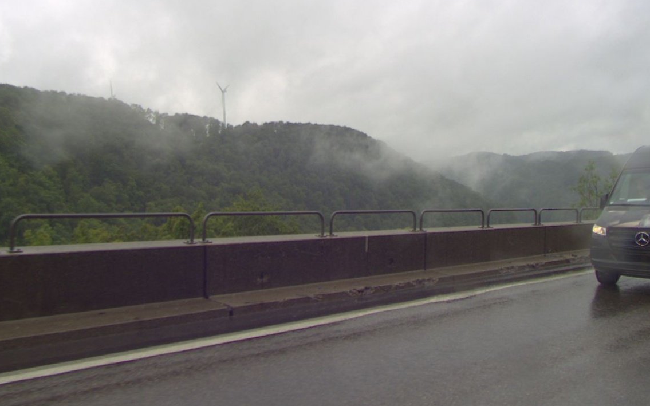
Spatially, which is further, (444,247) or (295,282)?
(444,247)

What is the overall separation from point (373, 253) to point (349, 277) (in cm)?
69

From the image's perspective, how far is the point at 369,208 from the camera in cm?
1006

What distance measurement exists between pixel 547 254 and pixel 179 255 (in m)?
10.2

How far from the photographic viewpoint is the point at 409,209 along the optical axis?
10.9m

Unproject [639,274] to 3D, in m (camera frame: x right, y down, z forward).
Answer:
(5.02, 1.09, 9.57)

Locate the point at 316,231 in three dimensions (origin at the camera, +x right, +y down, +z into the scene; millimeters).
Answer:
(-159, 455, 9610)

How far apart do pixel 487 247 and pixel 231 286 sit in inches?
265

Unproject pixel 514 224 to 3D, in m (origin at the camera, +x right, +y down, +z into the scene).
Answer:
(4.38, 0.47, 13.65)

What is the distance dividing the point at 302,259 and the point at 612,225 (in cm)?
549

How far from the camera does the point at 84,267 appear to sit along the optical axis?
6.43 metres

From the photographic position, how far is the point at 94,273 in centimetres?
652

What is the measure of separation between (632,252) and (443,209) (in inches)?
131

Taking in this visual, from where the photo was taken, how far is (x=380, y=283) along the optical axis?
920cm

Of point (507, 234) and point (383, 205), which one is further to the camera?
point (507, 234)

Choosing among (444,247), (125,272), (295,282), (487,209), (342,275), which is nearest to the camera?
(125,272)

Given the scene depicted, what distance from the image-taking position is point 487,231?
41.3 ft

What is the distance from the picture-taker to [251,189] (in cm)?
4709

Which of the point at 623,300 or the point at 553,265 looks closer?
the point at 623,300

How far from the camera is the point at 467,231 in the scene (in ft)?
39.6

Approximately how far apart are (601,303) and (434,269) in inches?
129

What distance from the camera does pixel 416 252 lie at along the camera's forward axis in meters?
10.8

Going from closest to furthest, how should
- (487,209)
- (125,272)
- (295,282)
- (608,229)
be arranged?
1. (125,272)
2. (295,282)
3. (608,229)
4. (487,209)
